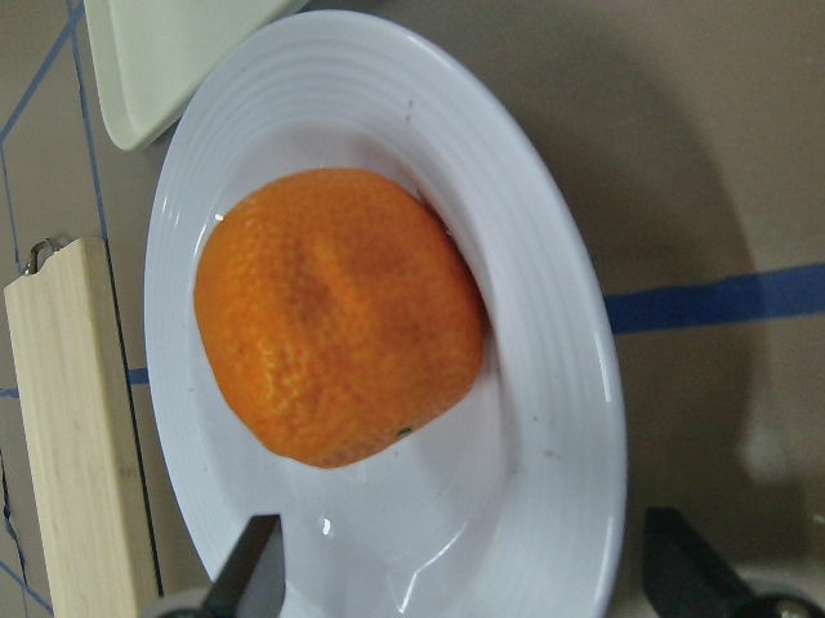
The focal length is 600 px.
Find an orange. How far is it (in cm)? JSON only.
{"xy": [339, 309], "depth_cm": 12.8}
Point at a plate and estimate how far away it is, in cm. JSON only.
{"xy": [491, 514], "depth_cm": 15.3}
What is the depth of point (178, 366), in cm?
25.9
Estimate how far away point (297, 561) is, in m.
0.222
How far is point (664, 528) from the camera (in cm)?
13.4
